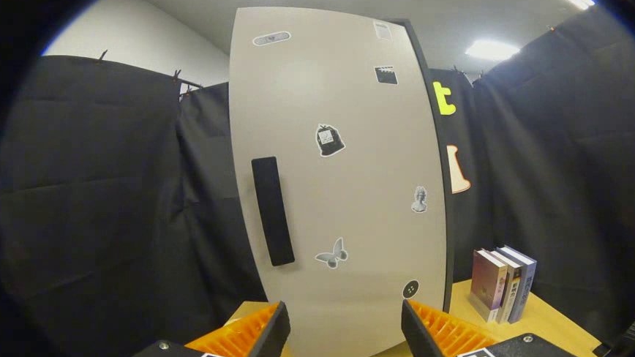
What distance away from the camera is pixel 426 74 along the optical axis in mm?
363

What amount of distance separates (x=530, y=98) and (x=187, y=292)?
1783mm

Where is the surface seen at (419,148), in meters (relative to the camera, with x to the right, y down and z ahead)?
(0.154, -0.055, 0.342)

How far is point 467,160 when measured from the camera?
1033 mm

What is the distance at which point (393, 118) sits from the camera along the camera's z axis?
32.8 cm

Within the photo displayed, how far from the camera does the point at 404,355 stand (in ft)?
1.32

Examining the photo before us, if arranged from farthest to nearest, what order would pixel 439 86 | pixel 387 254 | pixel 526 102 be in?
pixel 439 86
pixel 526 102
pixel 387 254

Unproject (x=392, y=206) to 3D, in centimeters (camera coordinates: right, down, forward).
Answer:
(10.3, 4.4, 31.7)

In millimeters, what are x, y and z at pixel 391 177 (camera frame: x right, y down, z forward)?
(101, -3, 320)

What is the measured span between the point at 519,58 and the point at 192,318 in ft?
6.53

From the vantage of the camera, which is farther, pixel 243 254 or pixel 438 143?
pixel 243 254

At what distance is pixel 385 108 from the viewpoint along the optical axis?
32.5 centimetres

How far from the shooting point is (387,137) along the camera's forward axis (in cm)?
32.1

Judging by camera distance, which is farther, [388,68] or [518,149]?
[518,149]

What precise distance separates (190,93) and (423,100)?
1240 millimetres

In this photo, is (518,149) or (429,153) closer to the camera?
(429,153)

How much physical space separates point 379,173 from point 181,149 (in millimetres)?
1025

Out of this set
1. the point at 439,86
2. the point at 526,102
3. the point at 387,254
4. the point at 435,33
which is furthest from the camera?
the point at 435,33

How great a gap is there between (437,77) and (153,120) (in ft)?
4.86

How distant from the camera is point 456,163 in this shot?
3.403 ft

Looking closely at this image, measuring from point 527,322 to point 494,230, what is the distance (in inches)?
27.17

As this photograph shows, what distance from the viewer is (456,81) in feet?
3.73

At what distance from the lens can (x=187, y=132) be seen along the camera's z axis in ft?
3.39
